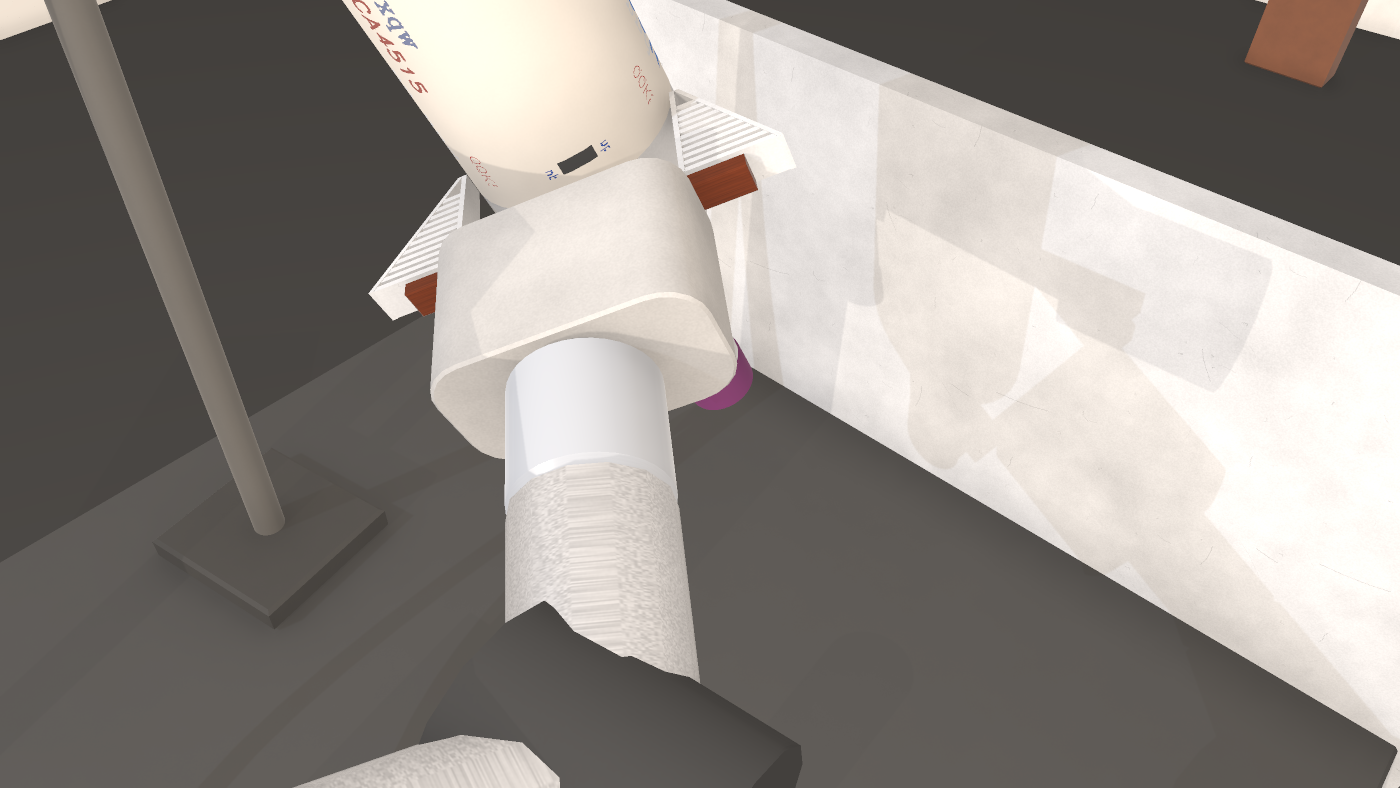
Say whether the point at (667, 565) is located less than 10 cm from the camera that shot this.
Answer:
No
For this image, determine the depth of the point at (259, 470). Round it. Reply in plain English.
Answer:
The depth is 54 cm.
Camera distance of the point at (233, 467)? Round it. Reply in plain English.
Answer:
Roughly 53 cm.
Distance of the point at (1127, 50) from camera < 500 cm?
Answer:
Yes
